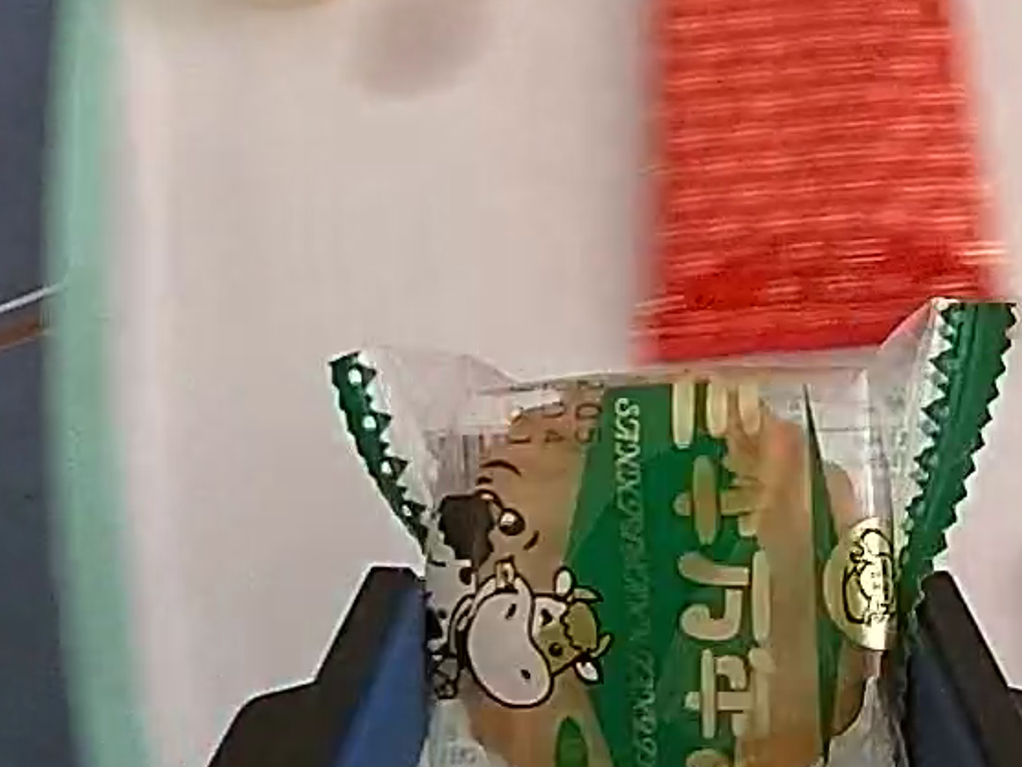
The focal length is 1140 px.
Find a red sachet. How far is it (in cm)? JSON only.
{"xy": [813, 167], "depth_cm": 18.7}
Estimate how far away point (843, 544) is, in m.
0.106
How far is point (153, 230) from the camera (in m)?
0.213
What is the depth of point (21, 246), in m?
0.219
